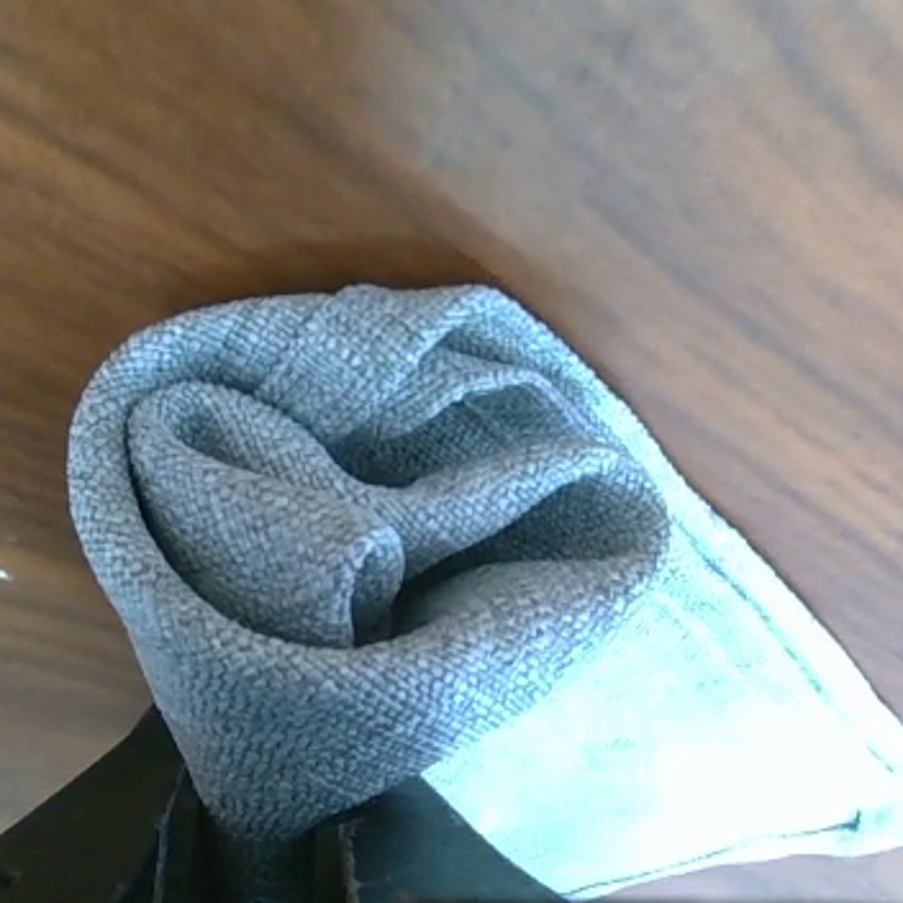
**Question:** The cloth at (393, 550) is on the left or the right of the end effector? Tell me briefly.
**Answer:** In this image, the cloth at (393, 550) sits on the gripper's right.

